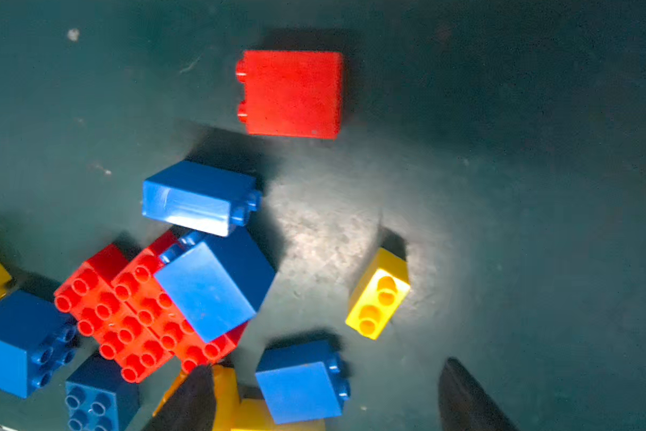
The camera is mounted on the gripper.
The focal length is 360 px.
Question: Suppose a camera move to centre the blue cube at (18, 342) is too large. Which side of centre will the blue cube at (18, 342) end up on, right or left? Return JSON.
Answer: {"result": "right"}

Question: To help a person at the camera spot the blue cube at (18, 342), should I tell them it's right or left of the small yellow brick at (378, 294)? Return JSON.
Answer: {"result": "left"}

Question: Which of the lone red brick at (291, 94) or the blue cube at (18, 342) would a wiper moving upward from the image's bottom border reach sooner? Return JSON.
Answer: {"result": "the blue cube"}

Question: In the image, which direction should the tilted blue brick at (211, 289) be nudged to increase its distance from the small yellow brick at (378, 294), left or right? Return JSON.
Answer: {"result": "left"}

